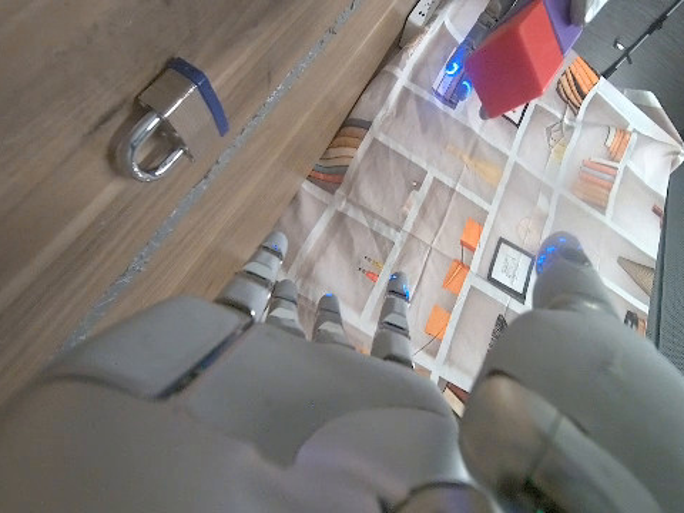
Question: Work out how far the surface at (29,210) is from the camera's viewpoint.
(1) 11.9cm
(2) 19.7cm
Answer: (2)

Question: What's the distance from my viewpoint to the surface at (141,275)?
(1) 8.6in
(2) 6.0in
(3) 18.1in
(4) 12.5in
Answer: (4)

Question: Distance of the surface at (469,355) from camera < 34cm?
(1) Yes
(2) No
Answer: (2)

